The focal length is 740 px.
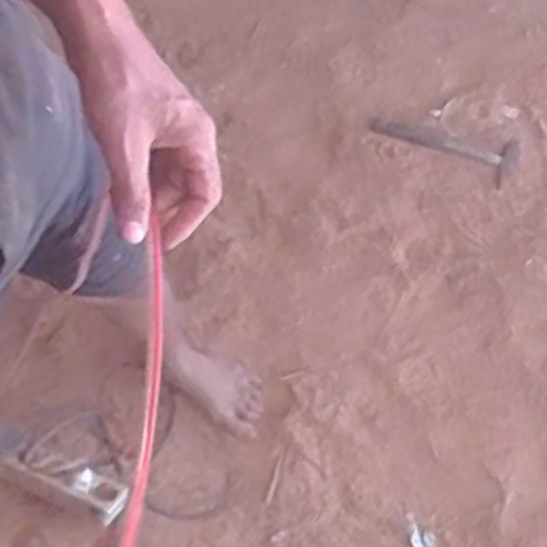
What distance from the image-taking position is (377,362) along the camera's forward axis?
125.5 centimetres

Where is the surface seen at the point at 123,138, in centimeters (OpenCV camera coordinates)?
(-8.9, -8.2, 47.0)

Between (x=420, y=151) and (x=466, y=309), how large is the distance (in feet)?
0.98

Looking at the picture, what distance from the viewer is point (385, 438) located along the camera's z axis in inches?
48.58

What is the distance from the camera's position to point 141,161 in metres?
0.49

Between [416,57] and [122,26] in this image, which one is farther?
[416,57]

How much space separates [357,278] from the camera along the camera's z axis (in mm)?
1280

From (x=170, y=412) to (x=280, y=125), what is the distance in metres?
0.54

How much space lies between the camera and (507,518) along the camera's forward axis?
1176mm

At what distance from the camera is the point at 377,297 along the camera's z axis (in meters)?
1.27

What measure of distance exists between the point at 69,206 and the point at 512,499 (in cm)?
86.2

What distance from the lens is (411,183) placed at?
1304 mm

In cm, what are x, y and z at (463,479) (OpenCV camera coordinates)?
(32.2, 34.7, 120.5)

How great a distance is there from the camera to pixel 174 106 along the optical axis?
0.48 meters

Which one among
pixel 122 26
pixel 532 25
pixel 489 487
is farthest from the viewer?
pixel 532 25

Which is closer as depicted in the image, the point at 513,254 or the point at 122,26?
the point at 122,26

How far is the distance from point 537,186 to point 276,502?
706 millimetres

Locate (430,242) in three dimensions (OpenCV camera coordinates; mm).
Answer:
(277, -53, 1269)

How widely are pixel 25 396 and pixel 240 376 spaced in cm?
34.9

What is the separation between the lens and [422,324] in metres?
1.25

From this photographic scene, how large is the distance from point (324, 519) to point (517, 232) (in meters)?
0.59

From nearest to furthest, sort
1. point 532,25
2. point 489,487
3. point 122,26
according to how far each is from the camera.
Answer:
point 122,26, point 489,487, point 532,25

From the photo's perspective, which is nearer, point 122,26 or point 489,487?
point 122,26
